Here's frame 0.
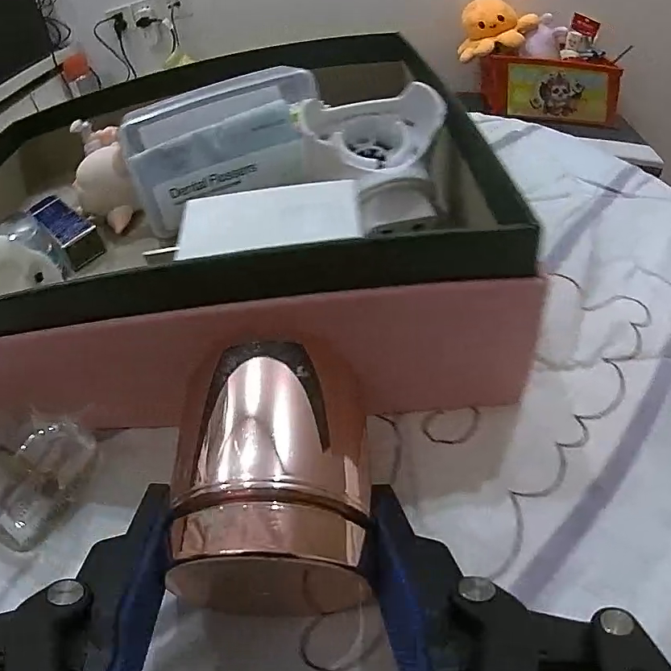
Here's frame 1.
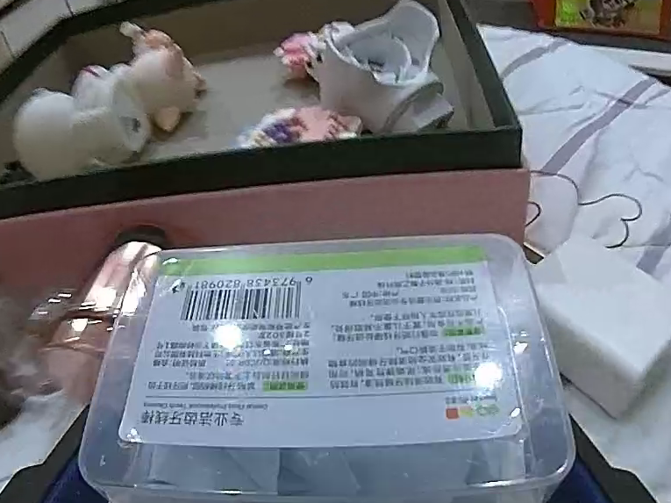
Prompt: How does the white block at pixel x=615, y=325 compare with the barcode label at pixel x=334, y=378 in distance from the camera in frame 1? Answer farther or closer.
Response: farther

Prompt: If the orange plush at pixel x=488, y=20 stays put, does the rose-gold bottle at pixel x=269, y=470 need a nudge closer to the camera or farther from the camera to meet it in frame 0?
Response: farther

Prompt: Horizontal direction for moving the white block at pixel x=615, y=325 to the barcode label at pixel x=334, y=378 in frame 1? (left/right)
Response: left

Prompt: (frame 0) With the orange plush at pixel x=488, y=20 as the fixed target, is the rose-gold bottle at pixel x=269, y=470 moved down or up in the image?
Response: up

